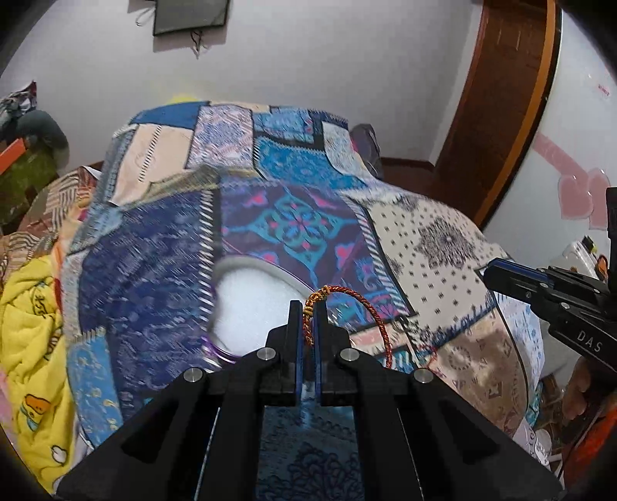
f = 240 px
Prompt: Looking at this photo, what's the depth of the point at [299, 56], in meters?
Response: Roughly 1.059 m.

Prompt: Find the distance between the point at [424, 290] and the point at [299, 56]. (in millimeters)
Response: Roughly 1440 mm.

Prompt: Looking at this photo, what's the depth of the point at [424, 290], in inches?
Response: Roughly 10.7 in.

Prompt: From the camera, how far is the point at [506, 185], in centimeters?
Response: Roughly 86.0 cm.

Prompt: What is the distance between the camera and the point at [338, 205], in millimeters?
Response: Roughly 335 mm.

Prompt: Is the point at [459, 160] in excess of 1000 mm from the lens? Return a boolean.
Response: True

